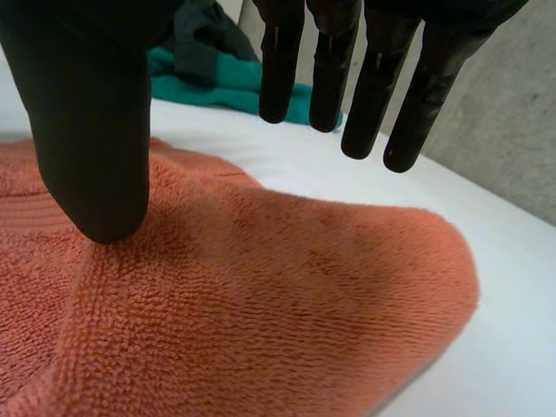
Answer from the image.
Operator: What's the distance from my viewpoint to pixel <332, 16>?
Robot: 11.9 centimetres
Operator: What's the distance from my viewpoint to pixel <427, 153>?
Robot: 62.5 centimetres
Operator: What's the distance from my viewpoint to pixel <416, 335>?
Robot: 15.4 centimetres
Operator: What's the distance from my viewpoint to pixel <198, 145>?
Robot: 35.1 centimetres
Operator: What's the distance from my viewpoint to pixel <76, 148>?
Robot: 7.1 centimetres
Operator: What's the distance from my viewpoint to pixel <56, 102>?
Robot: 6.3 centimetres
